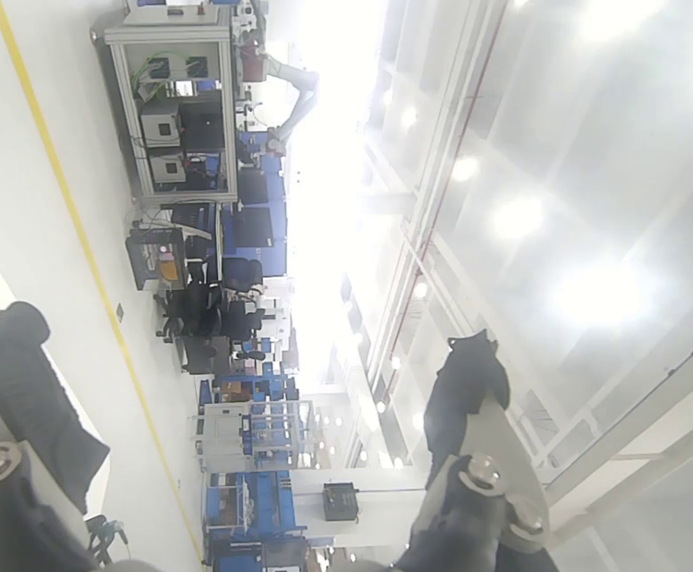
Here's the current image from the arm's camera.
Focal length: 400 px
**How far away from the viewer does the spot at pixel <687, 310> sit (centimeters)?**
423.0 cm.

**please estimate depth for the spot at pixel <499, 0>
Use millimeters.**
5652 mm or so.

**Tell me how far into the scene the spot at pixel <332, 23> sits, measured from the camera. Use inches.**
Roughly 233.4 in.

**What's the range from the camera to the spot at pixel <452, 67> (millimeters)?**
The spot at pixel <452, 67> sits about 6103 mm away.

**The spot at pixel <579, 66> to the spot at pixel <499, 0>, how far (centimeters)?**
Roughly 147.2 cm.

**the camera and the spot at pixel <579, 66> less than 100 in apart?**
No

